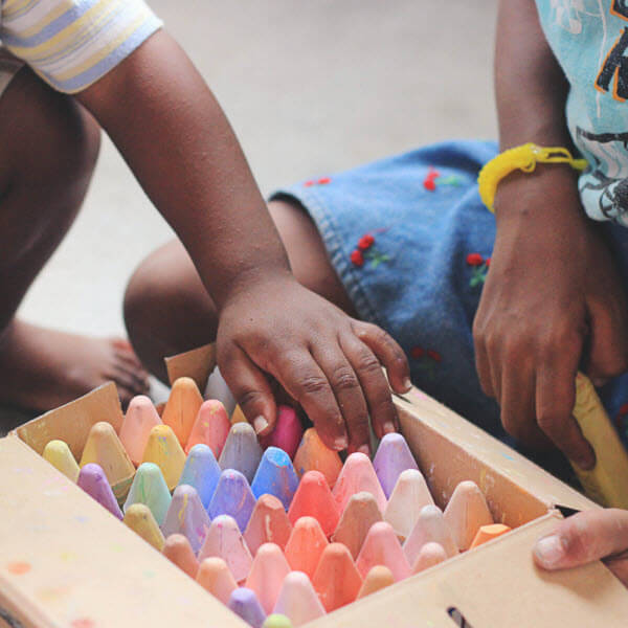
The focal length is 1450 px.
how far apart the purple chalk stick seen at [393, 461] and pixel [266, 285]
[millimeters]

114

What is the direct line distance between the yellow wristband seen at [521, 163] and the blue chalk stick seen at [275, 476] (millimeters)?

213

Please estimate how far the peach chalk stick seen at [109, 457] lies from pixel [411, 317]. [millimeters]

215

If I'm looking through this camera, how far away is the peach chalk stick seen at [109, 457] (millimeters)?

657

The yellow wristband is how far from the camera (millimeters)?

740

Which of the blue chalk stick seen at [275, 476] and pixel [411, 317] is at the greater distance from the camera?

pixel [411, 317]

